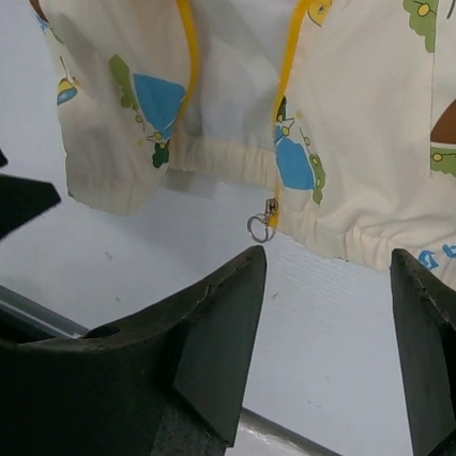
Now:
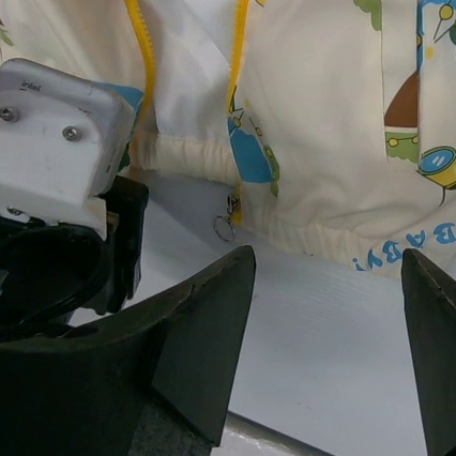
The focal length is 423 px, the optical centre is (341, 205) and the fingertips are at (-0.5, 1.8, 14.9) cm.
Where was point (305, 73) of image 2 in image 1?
[359, 89]
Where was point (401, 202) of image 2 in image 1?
[441, 214]
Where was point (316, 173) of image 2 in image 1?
[359, 183]
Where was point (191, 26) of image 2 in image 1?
[244, 37]
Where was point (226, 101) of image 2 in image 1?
[272, 109]
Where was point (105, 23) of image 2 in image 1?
[158, 24]
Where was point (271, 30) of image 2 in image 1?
[326, 48]
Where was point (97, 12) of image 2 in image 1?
[151, 13]
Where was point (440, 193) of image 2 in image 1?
out of view
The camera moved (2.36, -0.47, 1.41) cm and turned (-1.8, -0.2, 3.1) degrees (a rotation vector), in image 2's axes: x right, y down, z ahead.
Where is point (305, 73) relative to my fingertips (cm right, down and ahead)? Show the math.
Same point in image 1: (359, 89)
Lens distortion: small
Without the rotation = (359, 89) rotated by (1.8, 0.2, -3.1) degrees = (354, 74)
Shift in x = 354 − 305 = 49 px
Pixels from centre = 354 − 341 = 13 px
Depth = (focal length × move right − pixels from centre × move ahead) ÷ shift = (423 × 2.36 − 13 × 1.41) ÷ 49 = (998.28 − 18.33) ÷ 49 = 979.95 ÷ 49 = 20.0 cm
Right of the camera = (x − centre x) × depth ÷ focal length = (305 − 341) × 20.0 ÷ 423 = -1.7 cm
Down from the camera = (y − centre y) × depth ÷ focal length = (73 − 205) × 20.0 ÷ 423 = -6.2 cm
From the fingertips = (right, down, depth) − fingertips = (-1.7, -6.2, 20.0) − (-0.5, 1.8, 14.9) = (-1.2, -8.0, 5.1) cm
Between the fingers? no
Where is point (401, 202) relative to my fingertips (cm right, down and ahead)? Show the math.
Same point in image 1: (441, 214)
Lens distortion: small
Without the rotation = (441, 214) rotated by (1.8, 0.2, -3.1) degrees = (443, 195)
Shift in x = 443 − 401 = 42 px
Pixels from centre = 443 − 341 = 102 px
Depth = (focal length × move right − pixels from centre × move ahead) ÷ shift = (423 × 2.36 − 102 × 1.41) ÷ 42 = (998.28 − 143.82) ÷ 42 = 854.46 ÷ 42 = 20.3 cm
Right of the camera = (x − centre x) × depth ÷ focal length = (401 − 341) × 20.3 ÷ 423 = 2.9 cm
Down from the camera = (y − centre y) × depth ÷ focal length = (202 − 205) × 20.3 ÷ 423 = -0.1 cm
From the fingertips = (right, down, depth) − fingertips = (2.9, -0.1, 20.3) − (-0.5, 1.8, 14.9) = (3.4, -1.9, 5.4) cm
Between the fingers? no
